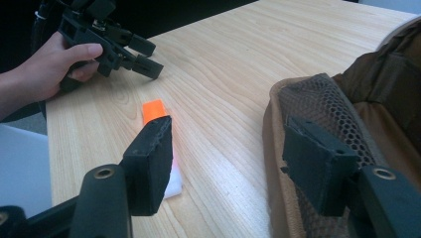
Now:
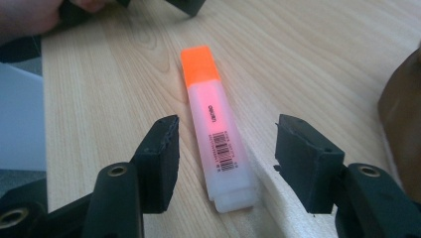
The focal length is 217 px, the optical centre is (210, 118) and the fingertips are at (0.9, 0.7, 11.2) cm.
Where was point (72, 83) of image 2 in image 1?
[69, 132]
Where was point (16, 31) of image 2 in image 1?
[29, 99]
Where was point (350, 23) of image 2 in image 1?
[259, 75]
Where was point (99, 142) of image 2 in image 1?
[87, 168]
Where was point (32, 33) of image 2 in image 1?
[39, 100]
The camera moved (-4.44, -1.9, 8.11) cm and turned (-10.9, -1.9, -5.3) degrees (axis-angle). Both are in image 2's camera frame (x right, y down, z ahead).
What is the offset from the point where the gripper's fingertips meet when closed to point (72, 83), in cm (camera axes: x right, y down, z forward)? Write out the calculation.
Same point in image 1: (69, 132)
Lens distortion: small
Corrected for the turn = (69, 132) rotated by (10.9, 1.9, 5.3) degrees = (79, 78)
Disparity in x = 79 - 72 = 7 px, too small to triangulate
Depth by eye ≈ 18.2 cm
Right of the camera = (x - centre x) × depth / focal length = (72 - 210) × 18.2 / 217 = -11.6 cm
Down from the camera = (y - centre y) × depth / focal length = (83 - 118) × 18.2 / 217 = -2.9 cm
Offset = (right, down, depth) - fingertips = (-11.6, -2.9, 18.2) - (0.9, 0.7, 11.2) = (-12.5, -3.6, 7.0) cm
If I closed now, would that point be between the fingertips? no
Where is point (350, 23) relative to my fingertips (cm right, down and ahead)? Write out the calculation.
Same point in image 1: (259, 75)
Lens distortion: small
Corrected for the turn = (259, 75) rotated by (10.9, 1.9, 5.3) degrees = (276, 35)
Disparity in x = 276 - 350 = -74 px
Pixels from centre = 276 - 210 = 66 px
Depth = (focal length × move right - pixels from centre × move ahead) / disparity = (217 × (-4.44) - 66 × 8.11) / (-74) = (-963.48 - 535.26) / (-74) = -1498.74 / (-74) = 20.3 cm
Right of the camera ≈ 13.3 cm
Down from the camera ≈ -9.1 cm
Offset = (right, down, depth) - fingertips = (13.3, -9.1, 20.3) - (0.9, 0.7, 11.2) = (12.4, -9.8, 9.1) cm
If I closed now, would that point be between the fingertips? no
